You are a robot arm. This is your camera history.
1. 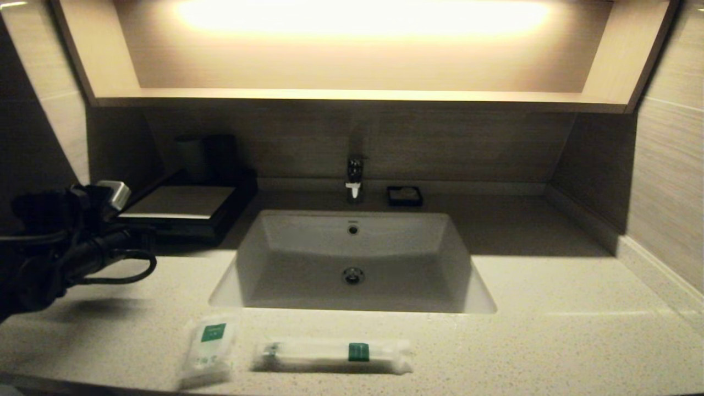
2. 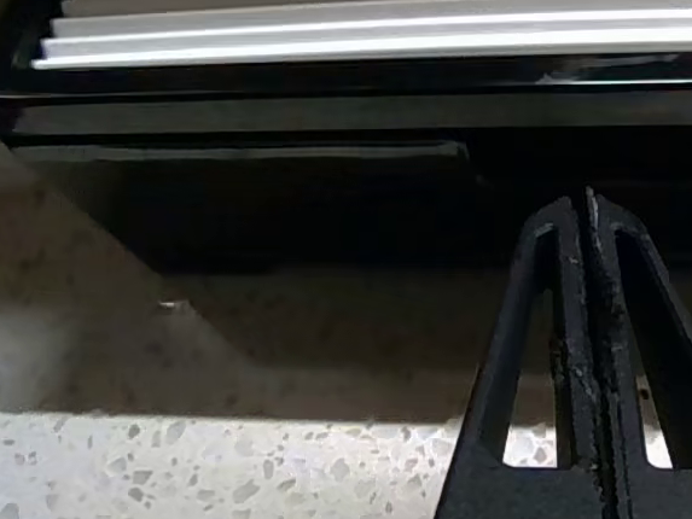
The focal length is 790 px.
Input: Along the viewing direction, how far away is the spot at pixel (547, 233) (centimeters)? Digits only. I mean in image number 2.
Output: 11
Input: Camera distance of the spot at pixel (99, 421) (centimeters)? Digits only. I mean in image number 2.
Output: 20
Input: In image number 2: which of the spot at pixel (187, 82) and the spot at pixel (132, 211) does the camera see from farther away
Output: spot at pixel (132, 211)
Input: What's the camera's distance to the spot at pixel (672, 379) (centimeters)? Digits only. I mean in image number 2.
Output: 9
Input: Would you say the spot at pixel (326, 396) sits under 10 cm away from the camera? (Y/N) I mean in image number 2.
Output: N
